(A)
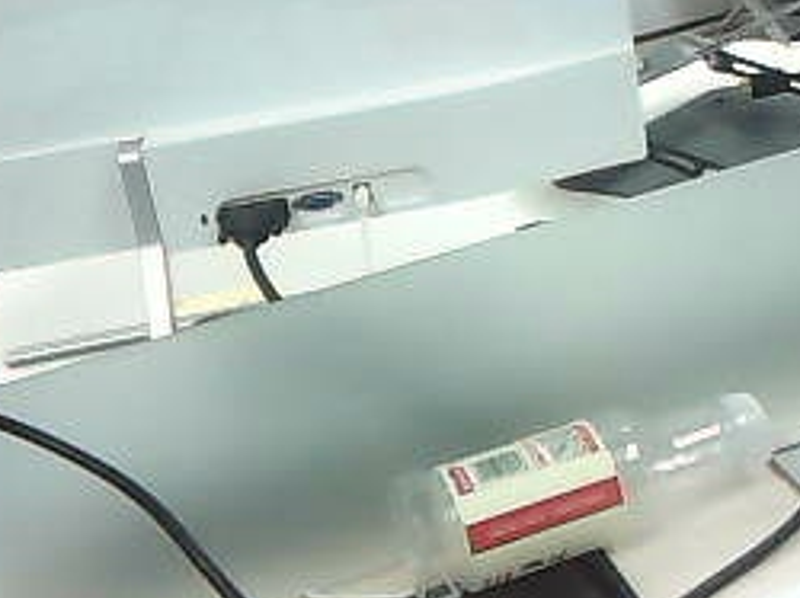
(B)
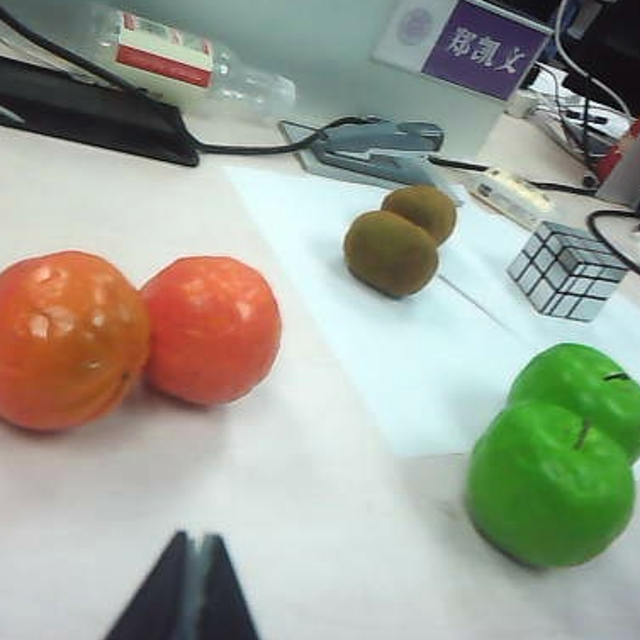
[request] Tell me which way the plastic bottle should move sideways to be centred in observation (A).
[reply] Left
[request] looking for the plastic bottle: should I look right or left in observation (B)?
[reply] Left
